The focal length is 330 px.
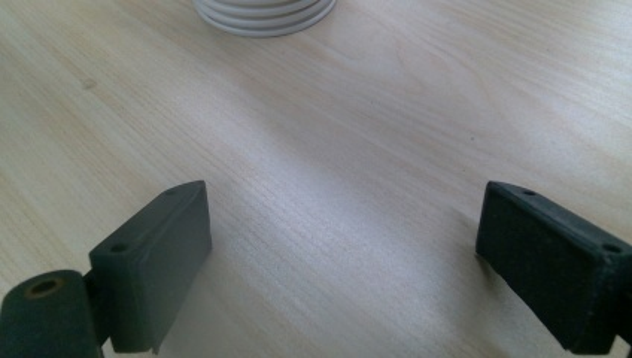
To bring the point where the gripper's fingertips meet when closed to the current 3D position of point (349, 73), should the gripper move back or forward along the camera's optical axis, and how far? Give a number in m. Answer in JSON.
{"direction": "forward", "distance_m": 0.023}

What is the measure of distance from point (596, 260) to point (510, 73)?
105 mm

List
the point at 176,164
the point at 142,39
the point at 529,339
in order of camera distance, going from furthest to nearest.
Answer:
1. the point at 142,39
2. the point at 176,164
3. the point at 529,339

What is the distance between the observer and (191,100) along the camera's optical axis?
0.129 meters

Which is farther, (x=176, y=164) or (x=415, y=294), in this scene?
(x=176, y=164)

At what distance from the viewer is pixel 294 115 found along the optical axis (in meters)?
0.125

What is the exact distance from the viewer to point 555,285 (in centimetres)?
6.3

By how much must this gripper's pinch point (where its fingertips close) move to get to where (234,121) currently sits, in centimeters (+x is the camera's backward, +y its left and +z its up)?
(-1.1, 4.0, 2.8)

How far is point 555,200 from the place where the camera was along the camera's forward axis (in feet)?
0.352

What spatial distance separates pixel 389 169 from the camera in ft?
0.372

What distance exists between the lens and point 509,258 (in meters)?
0.076

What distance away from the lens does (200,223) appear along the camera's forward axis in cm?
8.4

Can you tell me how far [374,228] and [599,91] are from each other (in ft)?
0.369

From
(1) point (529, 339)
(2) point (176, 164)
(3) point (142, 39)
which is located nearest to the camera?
(1) point (529, 339)

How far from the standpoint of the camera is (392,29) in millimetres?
149

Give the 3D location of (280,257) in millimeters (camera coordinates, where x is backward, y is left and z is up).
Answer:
(-99, 11, -24)

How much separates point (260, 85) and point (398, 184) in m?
0.068

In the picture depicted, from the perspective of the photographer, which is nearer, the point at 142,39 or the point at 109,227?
the point at 109,227

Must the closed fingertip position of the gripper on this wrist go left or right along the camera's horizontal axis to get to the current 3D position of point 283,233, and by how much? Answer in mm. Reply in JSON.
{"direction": "left", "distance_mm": 19}

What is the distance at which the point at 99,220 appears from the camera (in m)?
0.105

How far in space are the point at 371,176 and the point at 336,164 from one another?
0.013 metres

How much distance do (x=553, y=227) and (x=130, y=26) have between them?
0.179 metres

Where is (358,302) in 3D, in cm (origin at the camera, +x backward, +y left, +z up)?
(-9.3, -1.2, -3.5)

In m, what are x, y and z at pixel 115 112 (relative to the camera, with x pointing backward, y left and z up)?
(-0.126, 0.078, 0.026)

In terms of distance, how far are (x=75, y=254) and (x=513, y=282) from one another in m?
0.123

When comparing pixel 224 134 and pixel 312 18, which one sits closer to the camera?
pixel 224 134

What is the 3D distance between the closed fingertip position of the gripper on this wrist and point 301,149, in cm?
2.2
